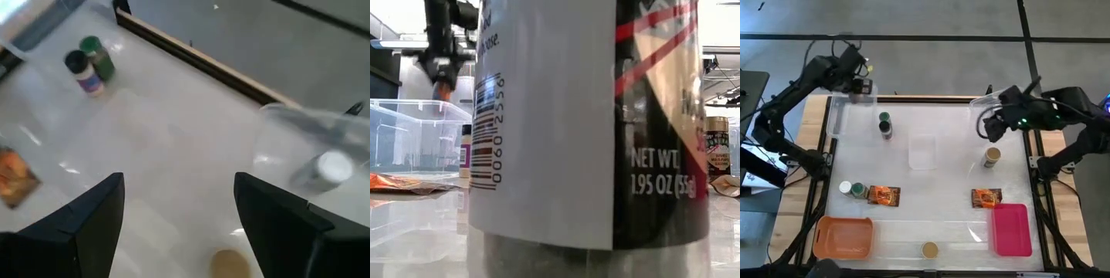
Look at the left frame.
> How much farther forward along the tool axis is the white-lidded jar at (327, 170) than the fingertips?
Options: 479 millimeters | 223 millimeters | 104 millimeters | 49 millimeters
223 millimeters
> How far sideways must you move the gripper to be aligned with the white-lidded jar at (327, 170)?
Options: 229 millimeters right | 229 millimeters left
229 millimeters right
